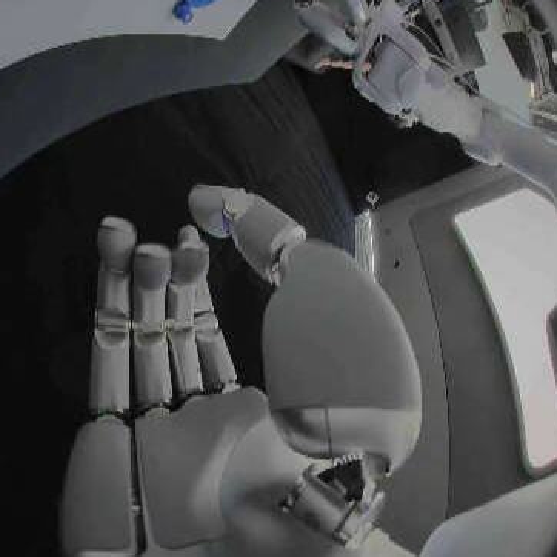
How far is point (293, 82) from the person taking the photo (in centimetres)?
198.6

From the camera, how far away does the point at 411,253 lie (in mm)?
2515

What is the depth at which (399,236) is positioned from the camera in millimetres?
2768

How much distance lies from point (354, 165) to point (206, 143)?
2829mm

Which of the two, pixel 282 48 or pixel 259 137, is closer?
pixel 282 48

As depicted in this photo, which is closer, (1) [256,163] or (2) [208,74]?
(2) [208,74]

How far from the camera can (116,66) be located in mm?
153

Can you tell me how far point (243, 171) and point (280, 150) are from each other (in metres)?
0.55

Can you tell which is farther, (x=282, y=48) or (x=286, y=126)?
(x=286, y=126)

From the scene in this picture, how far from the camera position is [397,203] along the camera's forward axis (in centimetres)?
308.3

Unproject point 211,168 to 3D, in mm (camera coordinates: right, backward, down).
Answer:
(-286, -831, -393)

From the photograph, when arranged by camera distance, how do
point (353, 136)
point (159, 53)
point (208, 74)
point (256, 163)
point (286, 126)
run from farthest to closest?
point (353, 136), point (286, 126), point (256, 163), point (208, 74), point (159, 53)

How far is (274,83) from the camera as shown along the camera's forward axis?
1.57m

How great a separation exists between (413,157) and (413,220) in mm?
814

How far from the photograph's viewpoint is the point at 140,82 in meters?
0.22

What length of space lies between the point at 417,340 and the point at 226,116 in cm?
236.2

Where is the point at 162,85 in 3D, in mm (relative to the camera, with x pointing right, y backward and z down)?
(-201, -275, -290)

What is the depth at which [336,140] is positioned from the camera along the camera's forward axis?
9.244ft

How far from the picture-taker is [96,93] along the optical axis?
15.8 centimetres

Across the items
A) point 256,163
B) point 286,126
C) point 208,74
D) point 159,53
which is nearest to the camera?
point 159,53

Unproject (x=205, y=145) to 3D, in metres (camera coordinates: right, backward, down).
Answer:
(-0.314, -0.814, -0.483)

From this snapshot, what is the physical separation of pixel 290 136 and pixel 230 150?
0.89 meters

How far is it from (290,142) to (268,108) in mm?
304
